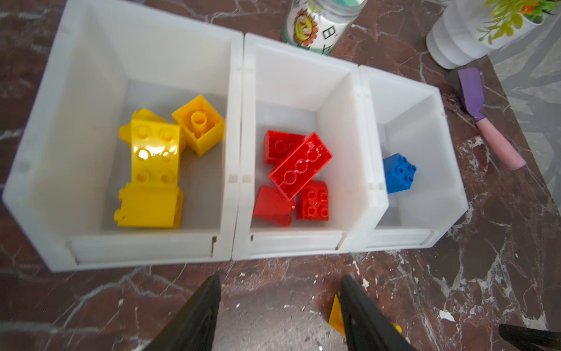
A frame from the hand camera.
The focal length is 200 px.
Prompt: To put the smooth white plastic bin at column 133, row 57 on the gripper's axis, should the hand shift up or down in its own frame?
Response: It's up in the gripper's frame.

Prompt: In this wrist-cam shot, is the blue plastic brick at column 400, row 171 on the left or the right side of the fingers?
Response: Right, that's it.

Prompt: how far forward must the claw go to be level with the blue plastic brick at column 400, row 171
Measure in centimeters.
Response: Roughly 15.6 cm ahead of the tips.

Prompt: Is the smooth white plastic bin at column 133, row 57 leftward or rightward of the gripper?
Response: Looks like left.

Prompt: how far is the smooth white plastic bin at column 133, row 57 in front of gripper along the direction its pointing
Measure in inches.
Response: Around 5.7 in to go.

